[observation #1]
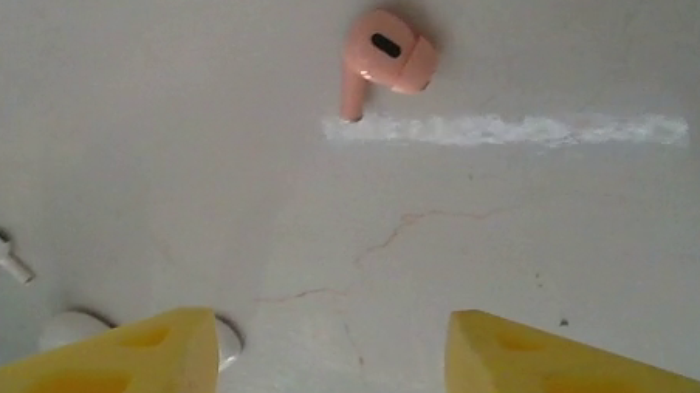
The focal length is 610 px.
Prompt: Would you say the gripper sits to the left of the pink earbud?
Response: yes

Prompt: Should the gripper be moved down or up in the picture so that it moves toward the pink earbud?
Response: up

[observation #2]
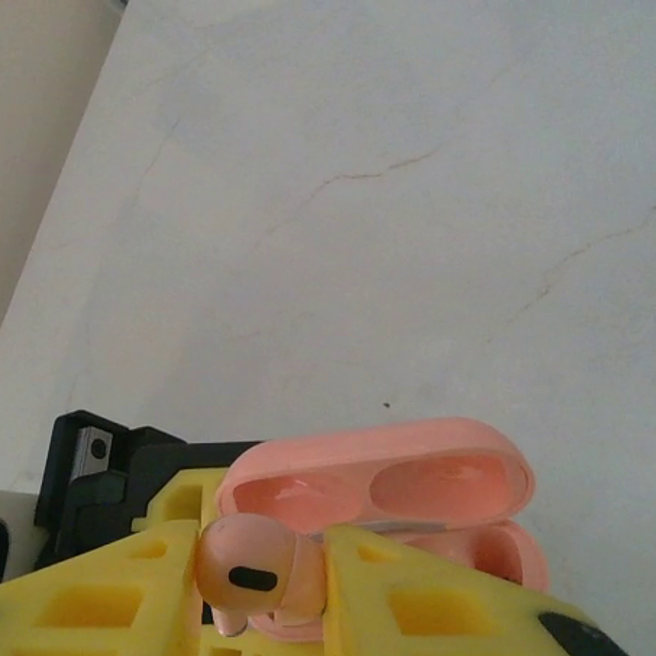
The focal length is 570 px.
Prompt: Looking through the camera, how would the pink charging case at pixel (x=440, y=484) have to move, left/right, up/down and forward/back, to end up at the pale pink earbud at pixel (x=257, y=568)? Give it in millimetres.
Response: left: 35 millimeters, down: 6 millimeters, back: 25 millimeters

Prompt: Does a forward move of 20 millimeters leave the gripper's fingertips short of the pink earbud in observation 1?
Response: yes

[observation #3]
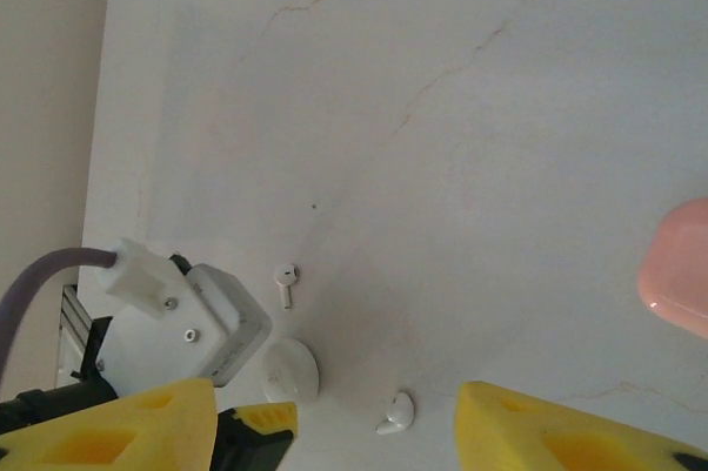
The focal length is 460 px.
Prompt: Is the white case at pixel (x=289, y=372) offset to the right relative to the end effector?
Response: no

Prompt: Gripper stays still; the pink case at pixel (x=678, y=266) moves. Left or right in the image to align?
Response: left

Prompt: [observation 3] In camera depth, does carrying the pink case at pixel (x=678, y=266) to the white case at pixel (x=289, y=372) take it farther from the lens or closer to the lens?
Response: farther

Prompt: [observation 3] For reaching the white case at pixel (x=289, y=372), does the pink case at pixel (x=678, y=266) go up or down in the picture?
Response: down

